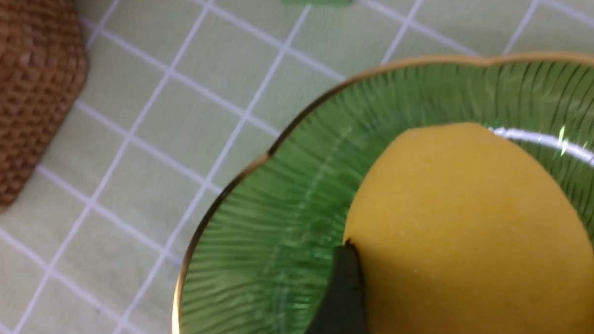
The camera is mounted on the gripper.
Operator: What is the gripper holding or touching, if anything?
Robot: A rounded yellow-orange object
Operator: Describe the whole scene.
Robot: A green glass plate with a ribbed surface and a gold scalloped rim sits on a pale green cloth with a light grid pattern. A rounded yellow-orange object is over the plate, with a dark gripper tip beside it. Part of a brown woven item shows at the upper left, and a bit of something green is at the top edge.
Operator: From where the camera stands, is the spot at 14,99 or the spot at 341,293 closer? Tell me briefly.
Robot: The closer one is the spot at 341,293.
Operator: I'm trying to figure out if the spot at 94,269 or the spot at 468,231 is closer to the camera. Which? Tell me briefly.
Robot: The spot at 468,231 is closer.
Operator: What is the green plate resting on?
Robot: A pale green cloth with a grid of light lines
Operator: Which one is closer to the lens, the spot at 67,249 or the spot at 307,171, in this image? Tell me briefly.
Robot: The spot at 307,171 is closer.
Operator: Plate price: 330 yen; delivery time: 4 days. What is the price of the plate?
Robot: The plate's price is 330 yen.
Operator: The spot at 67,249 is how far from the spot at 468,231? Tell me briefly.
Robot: About 23 cm.
